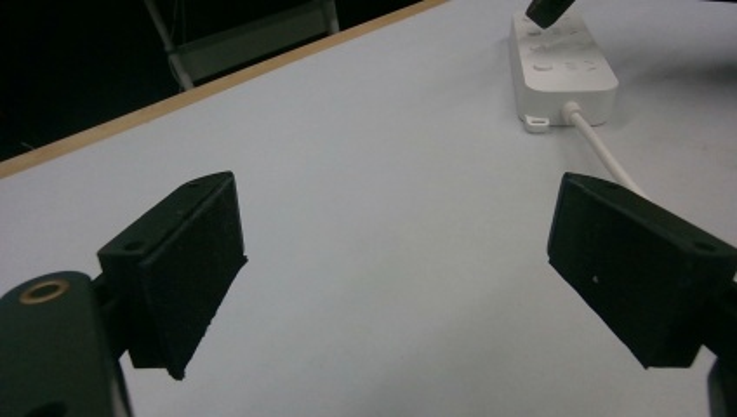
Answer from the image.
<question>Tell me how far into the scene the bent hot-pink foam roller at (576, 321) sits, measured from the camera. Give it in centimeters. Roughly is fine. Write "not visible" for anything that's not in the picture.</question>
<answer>not visible</answer>
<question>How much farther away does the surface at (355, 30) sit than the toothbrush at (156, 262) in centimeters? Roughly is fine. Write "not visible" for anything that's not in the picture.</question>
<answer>not visible</answer>
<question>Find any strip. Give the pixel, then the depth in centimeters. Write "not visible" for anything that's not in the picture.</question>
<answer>(562, 68), 32 centimeters</answer>
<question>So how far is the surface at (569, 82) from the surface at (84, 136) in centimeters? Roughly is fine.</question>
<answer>50</answer>
